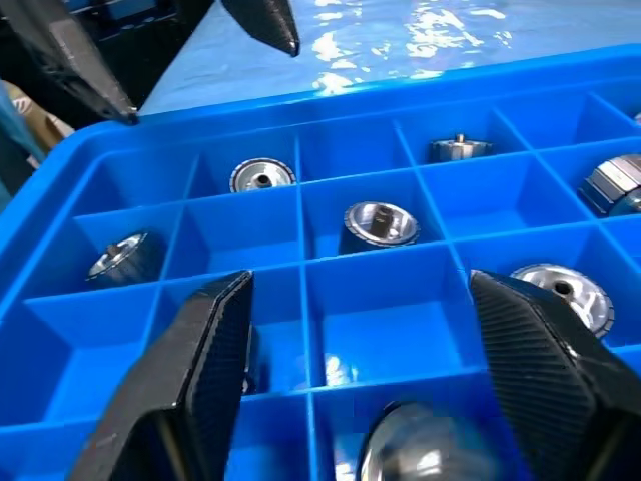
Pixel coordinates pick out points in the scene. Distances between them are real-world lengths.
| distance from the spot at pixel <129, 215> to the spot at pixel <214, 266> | 0.04 m |
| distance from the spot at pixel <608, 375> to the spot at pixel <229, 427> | 0.07 m |
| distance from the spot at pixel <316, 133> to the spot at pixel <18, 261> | 0.15 m |
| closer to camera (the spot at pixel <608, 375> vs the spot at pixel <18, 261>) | the spot at pixel <608, 375> |
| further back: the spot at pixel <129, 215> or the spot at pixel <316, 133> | the spot at pixel <316, 133> |
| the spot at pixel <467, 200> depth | 0.19 m |
